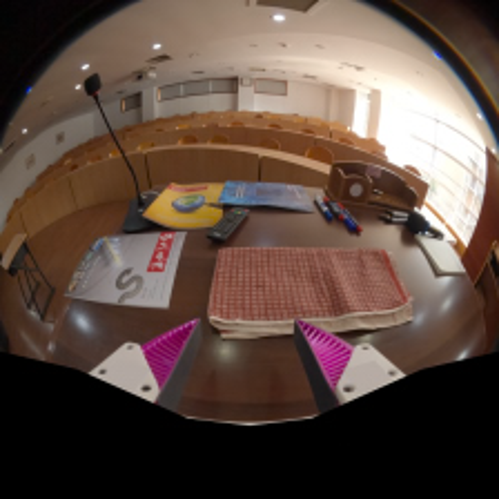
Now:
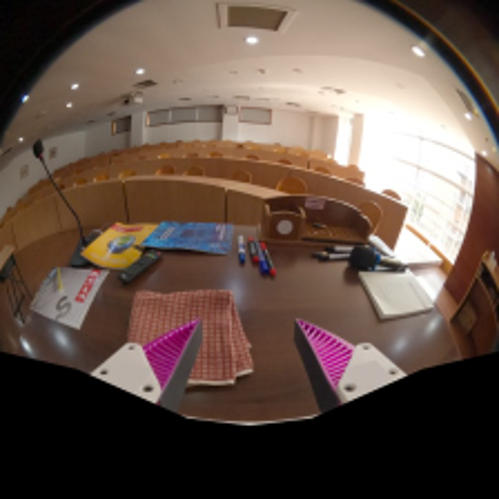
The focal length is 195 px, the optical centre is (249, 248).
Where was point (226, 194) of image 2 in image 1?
[259, 161]
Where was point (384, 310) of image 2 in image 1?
[440, 266]
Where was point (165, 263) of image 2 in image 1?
[253, 221]
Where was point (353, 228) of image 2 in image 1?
[401, 197]
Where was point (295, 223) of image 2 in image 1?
[364, 187]
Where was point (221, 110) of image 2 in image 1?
[236, 82]
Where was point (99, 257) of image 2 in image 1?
[168, 217]
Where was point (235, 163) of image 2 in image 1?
[259, 132]
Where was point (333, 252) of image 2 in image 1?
[393, 216]
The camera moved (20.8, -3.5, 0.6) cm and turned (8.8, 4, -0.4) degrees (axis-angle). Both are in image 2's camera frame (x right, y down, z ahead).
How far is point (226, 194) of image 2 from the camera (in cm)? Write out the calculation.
Match in image 1: (259, 161)
Lens distortion: too large to triangulate
Depth by eye ~ 185.2 cm
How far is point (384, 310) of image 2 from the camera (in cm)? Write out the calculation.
Match in image 1: (440, 266)
Lens distortion: too large to triangulate
Depth by eye ~ 37.1 cm
